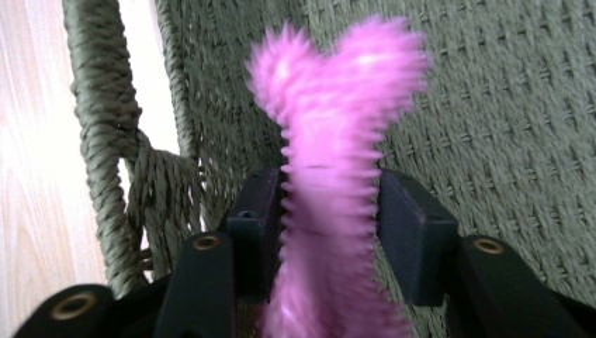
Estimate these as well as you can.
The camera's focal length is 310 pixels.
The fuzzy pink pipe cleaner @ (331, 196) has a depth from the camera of 73 mm.
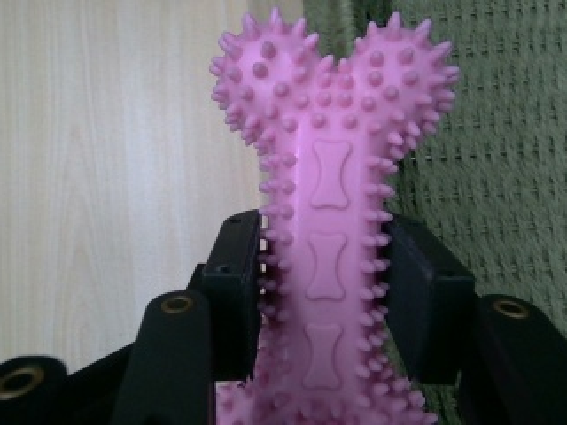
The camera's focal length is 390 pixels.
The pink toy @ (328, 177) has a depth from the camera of 72 mm.
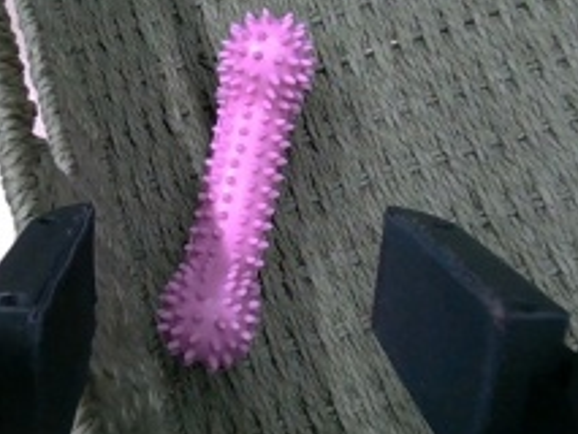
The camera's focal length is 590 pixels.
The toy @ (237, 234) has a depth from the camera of 189 mm.
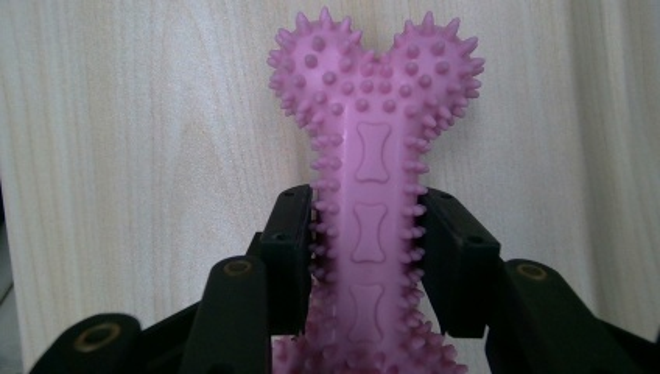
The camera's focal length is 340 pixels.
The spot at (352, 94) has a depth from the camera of 73 mm.
